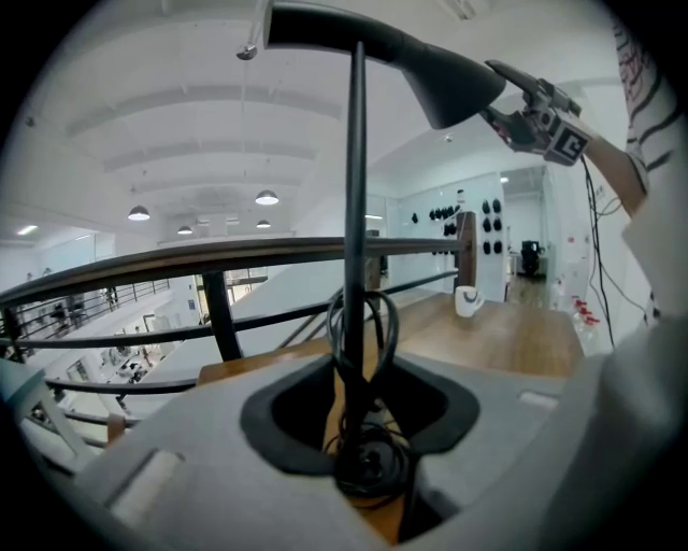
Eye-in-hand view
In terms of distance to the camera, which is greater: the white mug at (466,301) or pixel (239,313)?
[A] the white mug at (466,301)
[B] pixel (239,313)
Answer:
[B] pixel (239,313)
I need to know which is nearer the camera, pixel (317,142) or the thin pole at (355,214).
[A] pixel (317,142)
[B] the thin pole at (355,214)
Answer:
[B] the thin pole at (355,214)
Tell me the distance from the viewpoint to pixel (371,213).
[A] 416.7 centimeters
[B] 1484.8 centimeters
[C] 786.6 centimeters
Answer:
[A] 416.7 centimeters
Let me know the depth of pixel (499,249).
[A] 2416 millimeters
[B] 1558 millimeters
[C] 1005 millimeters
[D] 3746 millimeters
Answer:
[A] 2416 millimeters
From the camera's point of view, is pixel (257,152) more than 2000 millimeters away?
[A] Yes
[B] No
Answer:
[A] Yes
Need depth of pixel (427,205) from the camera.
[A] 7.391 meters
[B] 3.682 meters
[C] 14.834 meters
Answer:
[B] 3.682 meters
